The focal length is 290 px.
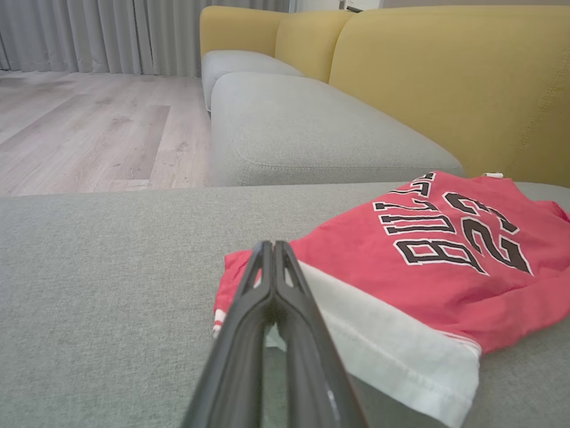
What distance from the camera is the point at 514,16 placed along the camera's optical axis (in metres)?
0.684

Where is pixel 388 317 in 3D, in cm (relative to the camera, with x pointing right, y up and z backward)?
(4.6, -4.7, -13.0)

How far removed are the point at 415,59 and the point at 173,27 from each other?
292.1 centimetres

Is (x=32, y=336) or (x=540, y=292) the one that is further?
(x=540, y=292)

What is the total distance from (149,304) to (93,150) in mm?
1416

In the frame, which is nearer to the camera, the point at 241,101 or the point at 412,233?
the point at 412,233

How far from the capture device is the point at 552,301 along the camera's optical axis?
219 mm

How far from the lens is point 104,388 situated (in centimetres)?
15.0

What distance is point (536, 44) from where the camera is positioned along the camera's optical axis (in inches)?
24.34

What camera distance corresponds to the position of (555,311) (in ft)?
0.701

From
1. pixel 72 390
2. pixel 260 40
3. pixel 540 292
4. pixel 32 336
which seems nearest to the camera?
pixel 72 390

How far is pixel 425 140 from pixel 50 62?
3662mm

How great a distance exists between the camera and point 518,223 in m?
0.312

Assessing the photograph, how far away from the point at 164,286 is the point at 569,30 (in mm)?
855

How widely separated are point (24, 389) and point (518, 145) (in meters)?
0.883

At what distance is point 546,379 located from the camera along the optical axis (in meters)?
0.185

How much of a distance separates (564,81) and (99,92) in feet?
8.880

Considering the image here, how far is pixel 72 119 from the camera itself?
5.405 ft

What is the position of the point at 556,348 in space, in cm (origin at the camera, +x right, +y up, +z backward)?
(19.8, -9.8, -20.7)

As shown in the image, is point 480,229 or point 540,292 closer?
point 540,292

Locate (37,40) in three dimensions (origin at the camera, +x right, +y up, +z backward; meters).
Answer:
(-2.410, 1.705, -2.681)

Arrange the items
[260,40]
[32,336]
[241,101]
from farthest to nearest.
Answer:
[260,40] → [241,101] → [32,336]

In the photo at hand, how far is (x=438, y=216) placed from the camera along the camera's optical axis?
264 mm
